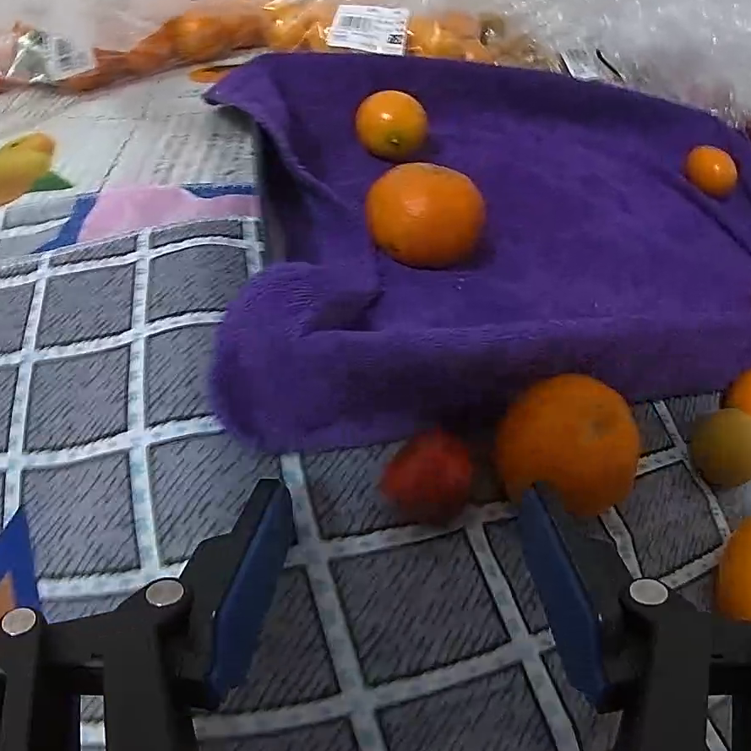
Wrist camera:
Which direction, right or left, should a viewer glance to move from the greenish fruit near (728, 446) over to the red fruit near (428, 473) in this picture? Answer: left
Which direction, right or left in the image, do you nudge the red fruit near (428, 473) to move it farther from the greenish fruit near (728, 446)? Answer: left
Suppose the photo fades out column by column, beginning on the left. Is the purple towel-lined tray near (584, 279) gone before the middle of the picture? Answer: no
